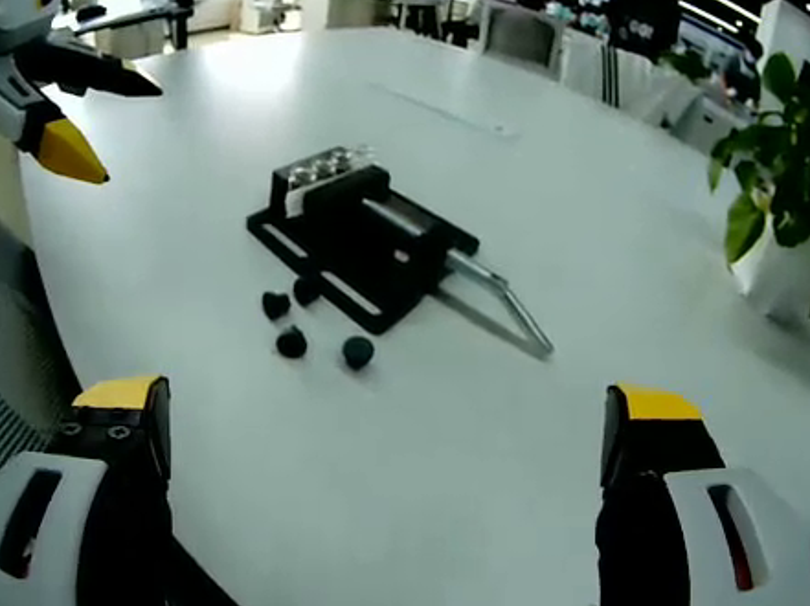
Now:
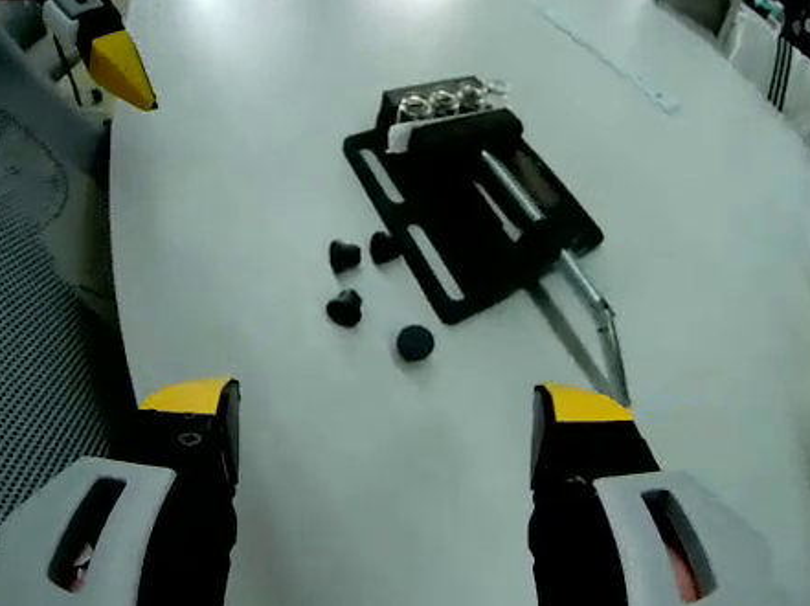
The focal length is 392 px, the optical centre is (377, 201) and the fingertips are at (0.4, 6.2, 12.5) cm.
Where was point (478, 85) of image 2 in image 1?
[346, 151]
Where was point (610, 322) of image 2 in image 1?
[506, 288]
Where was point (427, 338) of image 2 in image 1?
[367, 345]
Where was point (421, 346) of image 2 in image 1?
[363, 352]
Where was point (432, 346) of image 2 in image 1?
[372, 350]
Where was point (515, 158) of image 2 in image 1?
[390, 201]
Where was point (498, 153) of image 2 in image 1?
[376, 198]
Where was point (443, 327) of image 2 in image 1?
[374, 337]
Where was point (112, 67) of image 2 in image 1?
[69, 147]
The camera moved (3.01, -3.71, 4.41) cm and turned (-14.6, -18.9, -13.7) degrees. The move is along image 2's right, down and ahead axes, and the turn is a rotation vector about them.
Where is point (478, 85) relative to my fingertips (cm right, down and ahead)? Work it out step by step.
In image 1: (346, 151)
Lens distortion: too large to triangulate
Depth ≈ 28.5 cm
Right of the camera ≈ 7.7 cm
Down from the camera ≈ -8.9 cm
From the fingertips = (right, down, depth) - fingertips = (7.7, -8.9, 28.5) - (0.4, 6.2, 12.5) = (7.3, -15.1, 16.0) cm
Would the fingertips close on that exact spot? no
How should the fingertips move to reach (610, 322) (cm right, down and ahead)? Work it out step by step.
In image 1: (506, 288)
Lens distortion: too large to triangulate
Depth ≈ 17.7 cm
Right of the camera ≈ 12.5 cm
Down from the camera ≈ 6.5 cm
From the fingertips = (right, down, depth) - fingertips = (12.5, 6.5, 17.7) - (0.4, 6.2, 12.5) = (12.1, 0.3, 5.2) cm
Would the fingertips close on that exact spot? no
